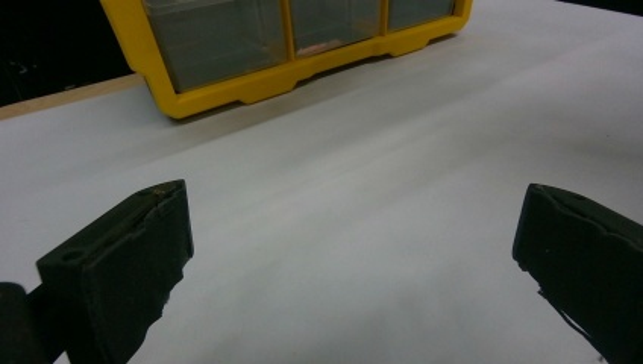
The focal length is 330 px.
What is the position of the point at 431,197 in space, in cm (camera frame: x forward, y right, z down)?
(22.4, 7.5, 1.1)

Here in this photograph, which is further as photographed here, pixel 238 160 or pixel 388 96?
pixel 388 96

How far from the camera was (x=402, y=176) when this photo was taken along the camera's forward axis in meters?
0.241

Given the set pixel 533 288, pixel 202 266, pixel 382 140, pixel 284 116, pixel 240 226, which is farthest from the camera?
pixel 284 116

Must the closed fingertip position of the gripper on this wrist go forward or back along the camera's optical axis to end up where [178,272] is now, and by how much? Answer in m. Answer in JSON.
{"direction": "back", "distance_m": 0.029}

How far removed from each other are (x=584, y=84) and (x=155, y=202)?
16.03 inches

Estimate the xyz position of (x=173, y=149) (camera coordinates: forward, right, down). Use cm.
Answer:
(28.2, -12.7, -2.8)

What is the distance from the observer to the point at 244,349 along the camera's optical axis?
0.515 ft

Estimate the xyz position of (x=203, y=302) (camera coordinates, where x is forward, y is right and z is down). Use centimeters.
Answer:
(17.6, -6.3, 6.5)

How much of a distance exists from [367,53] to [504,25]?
0.777 feet

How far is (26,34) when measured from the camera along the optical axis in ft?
3.355

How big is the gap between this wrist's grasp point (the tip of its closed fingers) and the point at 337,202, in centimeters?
11.2

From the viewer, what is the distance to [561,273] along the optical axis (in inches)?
2.97

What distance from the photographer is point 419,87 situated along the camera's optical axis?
0.342m

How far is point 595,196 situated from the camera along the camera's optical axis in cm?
21.7

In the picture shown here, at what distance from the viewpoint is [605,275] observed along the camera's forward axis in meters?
0.065

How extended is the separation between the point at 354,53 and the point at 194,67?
0.572 ft

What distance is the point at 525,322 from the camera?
0.159 m

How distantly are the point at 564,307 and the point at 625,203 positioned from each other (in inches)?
7.64

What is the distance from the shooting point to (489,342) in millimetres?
153

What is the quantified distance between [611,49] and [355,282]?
43.9cm

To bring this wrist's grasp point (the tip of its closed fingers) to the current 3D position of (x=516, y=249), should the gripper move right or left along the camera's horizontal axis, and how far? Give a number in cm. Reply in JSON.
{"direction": "right", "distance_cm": 4.3}

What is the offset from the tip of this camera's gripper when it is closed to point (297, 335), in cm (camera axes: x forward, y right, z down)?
(4.7, -2.1, 6.8)

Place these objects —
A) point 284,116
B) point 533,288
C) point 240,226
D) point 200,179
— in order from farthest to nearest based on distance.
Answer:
point 284,116 → point 200,179 → point 240,226 → point 533,288

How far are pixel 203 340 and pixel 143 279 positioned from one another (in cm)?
10.9

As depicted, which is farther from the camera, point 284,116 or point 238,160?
point 284,116

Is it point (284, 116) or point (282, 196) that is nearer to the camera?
point (282, 196)
